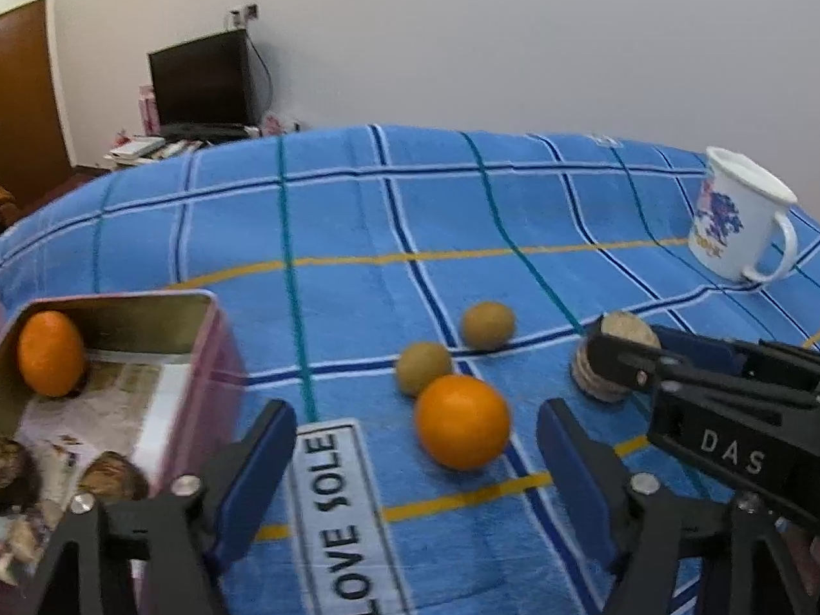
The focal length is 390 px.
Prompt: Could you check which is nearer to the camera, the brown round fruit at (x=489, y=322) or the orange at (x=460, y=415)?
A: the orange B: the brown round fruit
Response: A

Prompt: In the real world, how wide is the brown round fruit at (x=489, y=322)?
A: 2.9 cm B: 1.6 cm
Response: A

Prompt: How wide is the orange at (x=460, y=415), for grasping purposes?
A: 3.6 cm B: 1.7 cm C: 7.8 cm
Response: A

